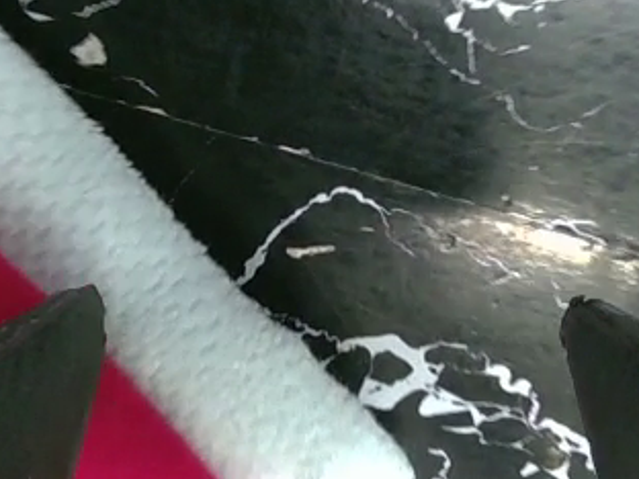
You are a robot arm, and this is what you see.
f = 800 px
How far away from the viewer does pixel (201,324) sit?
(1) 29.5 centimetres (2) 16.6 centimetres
(2)
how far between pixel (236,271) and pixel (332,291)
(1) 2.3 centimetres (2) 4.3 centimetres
(1)
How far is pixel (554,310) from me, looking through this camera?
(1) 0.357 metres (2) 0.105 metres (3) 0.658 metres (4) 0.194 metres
(4)
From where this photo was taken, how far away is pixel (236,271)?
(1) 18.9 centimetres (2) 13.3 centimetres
(1)
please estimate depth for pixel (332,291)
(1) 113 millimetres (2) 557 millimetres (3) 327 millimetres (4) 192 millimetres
(4)
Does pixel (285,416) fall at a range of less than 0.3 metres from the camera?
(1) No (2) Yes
(2)
